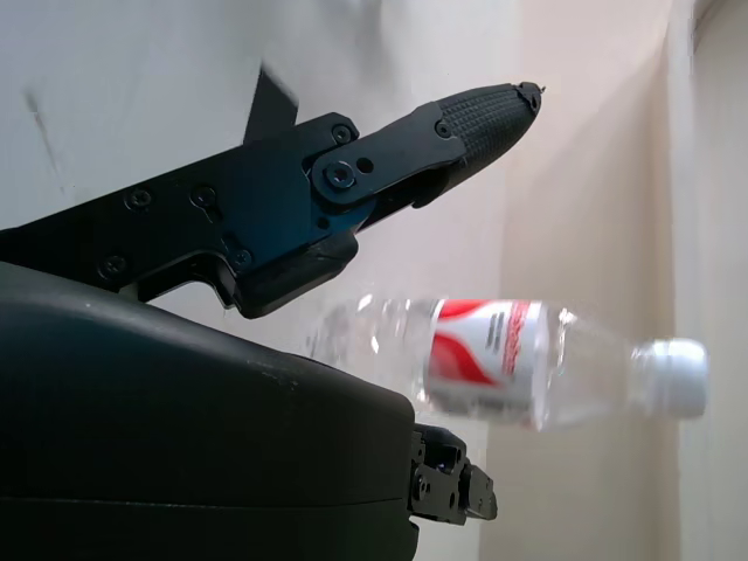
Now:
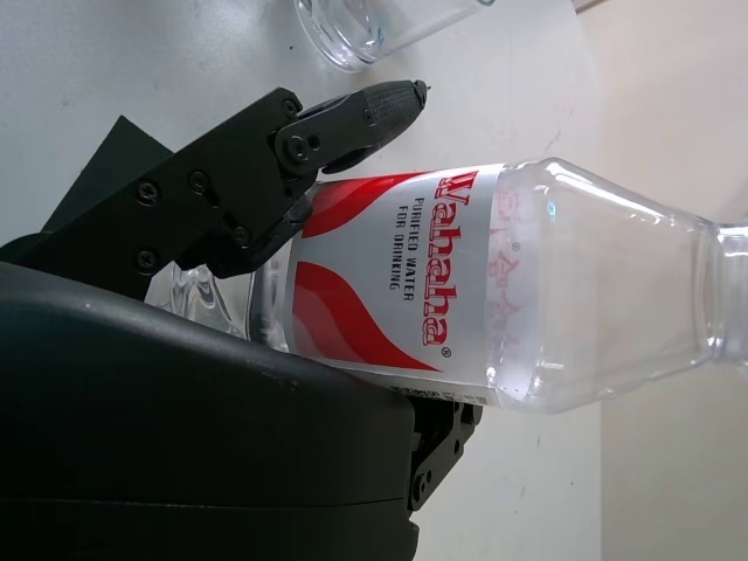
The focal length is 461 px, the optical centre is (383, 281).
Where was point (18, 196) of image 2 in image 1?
[218, 147]
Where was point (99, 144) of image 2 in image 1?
[251, 95]
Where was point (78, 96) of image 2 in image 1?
[237, 54]
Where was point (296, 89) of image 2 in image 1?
[346, 24]
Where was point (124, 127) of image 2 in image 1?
[262, 79]
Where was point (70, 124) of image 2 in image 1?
[235, 80]
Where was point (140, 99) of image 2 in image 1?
[267, 51]
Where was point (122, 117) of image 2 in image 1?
[260, 69]
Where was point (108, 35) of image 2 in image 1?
out of view
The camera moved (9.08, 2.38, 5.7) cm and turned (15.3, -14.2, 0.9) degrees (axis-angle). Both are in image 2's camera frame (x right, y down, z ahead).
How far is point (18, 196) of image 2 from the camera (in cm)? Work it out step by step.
In image 1: (218, 147)
Lens distortion: small
With the camera's turn undone = (218, 147) rotated by (-15.3, 14.2, -0.9) degrees = (342, 279)
Parallax in x = 342 - 18 = 324 px
Pixels from centre = 342 - 383 = -41 px
Depth = (focal length * move right - pixels from centre * move ahead) / parallax = (461 * 9.08 - (-41) * 5.7) / 324 = (4185.88 - (-233.7)) / 324 = 4419.58 / 324 = 13.6 cm
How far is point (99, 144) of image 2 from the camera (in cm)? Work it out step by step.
In image 1: (251, 95)
Lens distortion: small
With the camera's turn undone = (251, 95) rotated by (-15.3, 14.2, -0.9) degrees = (372, 233)
Parallax in x = 372 - 99 = 273 px
Pixels from centre = 372 - 383 = -11 px
Depth = (focal length * move right - pixels from centre * move ahead) / parallax = (461 * 9.08 - (-11) * 5.7) / 273 = (4185.88 - (-62.7)) / 273 = 4248.58 / 273 = 15.6 cm
